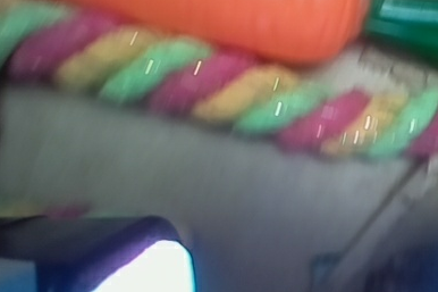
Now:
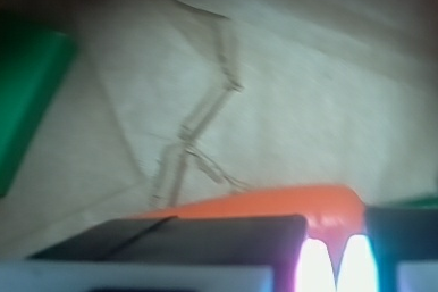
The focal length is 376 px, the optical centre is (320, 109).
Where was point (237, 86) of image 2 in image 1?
out of view
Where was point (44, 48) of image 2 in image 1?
out of view
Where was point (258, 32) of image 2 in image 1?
out of view
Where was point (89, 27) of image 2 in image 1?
out of view
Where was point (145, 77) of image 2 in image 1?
out of view
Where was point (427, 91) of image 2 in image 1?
out of view
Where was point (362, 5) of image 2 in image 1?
out of view
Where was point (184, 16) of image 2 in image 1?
out of view
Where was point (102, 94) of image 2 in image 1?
out of view
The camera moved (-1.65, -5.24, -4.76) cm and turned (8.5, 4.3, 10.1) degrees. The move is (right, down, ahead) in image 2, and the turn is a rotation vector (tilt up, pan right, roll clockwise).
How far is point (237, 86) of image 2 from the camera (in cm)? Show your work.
Match in image 1: out of view, so can't triangulate
Depth by eye ≈ 15.2 cm
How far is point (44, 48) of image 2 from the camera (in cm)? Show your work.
Match in image 1: out of view, so can't triangulate
Depth by eye ≈ 12.9 cm
